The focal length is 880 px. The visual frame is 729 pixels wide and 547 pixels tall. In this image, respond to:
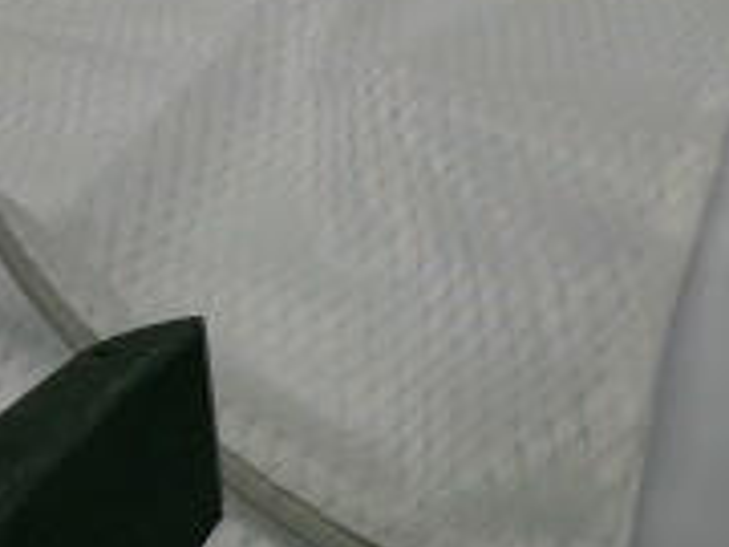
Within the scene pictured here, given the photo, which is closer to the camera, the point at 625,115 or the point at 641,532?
the point at 641,532

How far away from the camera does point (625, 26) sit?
0.252m

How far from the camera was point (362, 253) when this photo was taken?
0.687 feet

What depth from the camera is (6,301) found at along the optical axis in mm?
217

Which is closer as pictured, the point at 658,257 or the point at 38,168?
the point at 658,257

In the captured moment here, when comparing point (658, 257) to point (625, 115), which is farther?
point (625, 115)

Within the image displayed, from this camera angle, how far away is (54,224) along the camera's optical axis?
0.232m

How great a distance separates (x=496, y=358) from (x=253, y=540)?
5.9 centimetres

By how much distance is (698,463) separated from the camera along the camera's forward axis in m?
0.161

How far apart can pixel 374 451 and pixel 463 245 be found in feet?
0.190

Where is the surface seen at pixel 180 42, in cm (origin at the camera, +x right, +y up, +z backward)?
(-5.2, 6.8, -27.6)

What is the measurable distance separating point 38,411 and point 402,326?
0.393 ft

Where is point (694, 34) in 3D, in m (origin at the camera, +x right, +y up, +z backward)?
(0.096, 0.070, -0.245)

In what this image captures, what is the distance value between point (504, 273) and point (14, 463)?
0.141m

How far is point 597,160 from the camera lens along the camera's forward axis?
217 mm

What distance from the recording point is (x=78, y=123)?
0.257m

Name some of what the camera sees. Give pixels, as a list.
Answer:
- mesh bag (342, 155)

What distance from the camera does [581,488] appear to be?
159 millimetres
